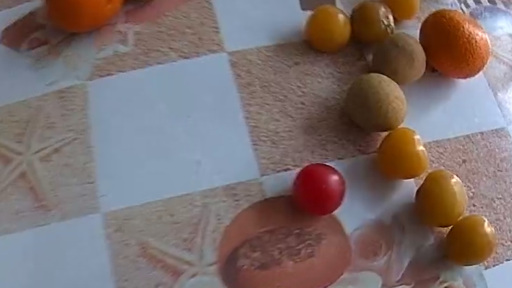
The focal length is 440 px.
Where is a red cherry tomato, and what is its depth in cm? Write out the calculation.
Position in the image: (319, 186)
Edges: (293, 182), (344, 195)
Size in the image = √((344 - 293)² + (195 - 182)²) = 53 px
Real size ≈ 2.0 cm
Distance from the camera = focal length · real size / size in the image = 440 · 2.0 / 53 = 16.6 cm
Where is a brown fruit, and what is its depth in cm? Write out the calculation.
Position in the image: (373, 100)
Edges: (344, 102), (405, 102)
Size in the image = 405 - 344 = 61 px
Real size ≈ 2.6 cm
Distance from the camera = focal length · real size / size in the image = 440 · 2.6 / 61 = 18.8 cm
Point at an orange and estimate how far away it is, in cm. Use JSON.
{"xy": [456, 46], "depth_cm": 17.9}
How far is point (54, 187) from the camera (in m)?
0.169
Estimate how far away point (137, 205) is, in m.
0.171
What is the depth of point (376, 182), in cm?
18.3
